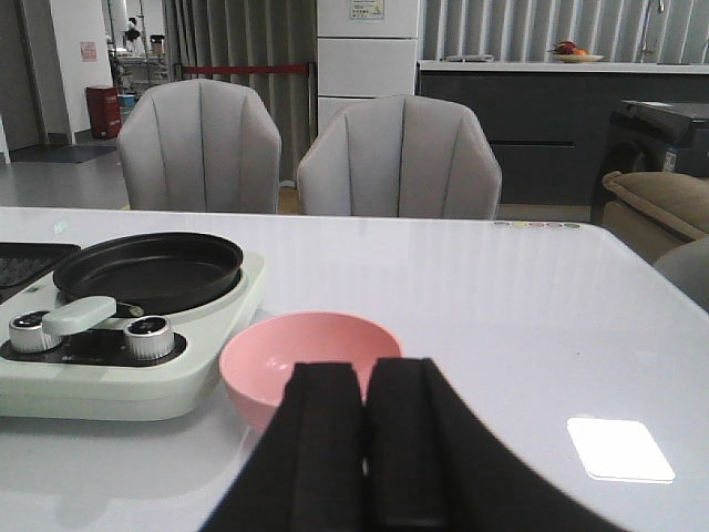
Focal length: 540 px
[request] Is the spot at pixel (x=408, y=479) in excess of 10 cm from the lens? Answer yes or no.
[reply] No
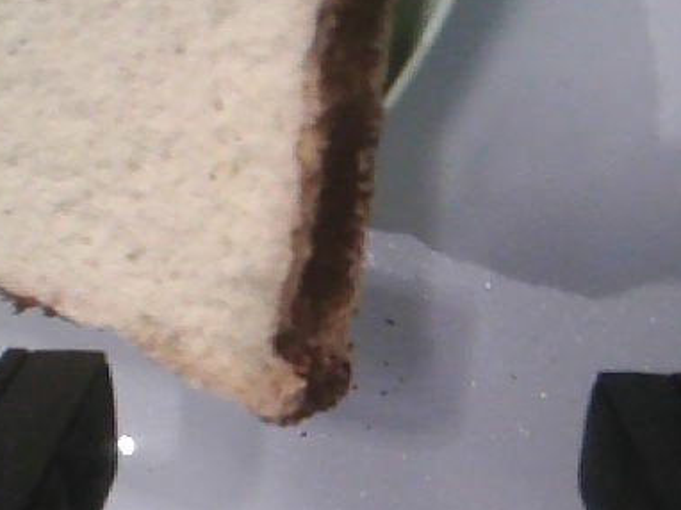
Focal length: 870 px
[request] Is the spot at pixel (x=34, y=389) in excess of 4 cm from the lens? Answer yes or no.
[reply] Yes
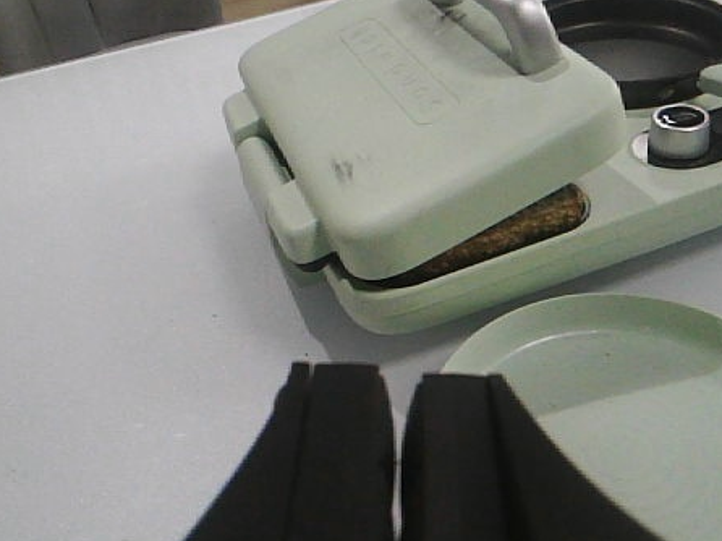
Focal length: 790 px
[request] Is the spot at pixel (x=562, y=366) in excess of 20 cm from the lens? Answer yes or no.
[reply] Yes
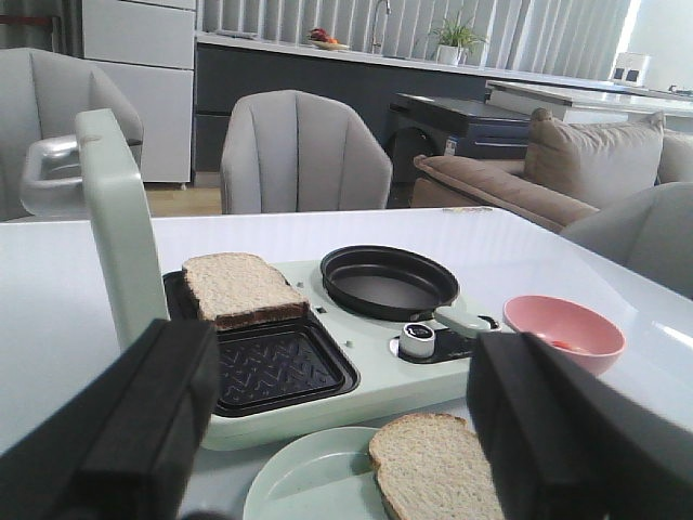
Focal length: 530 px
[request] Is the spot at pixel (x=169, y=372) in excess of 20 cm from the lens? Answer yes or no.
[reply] No
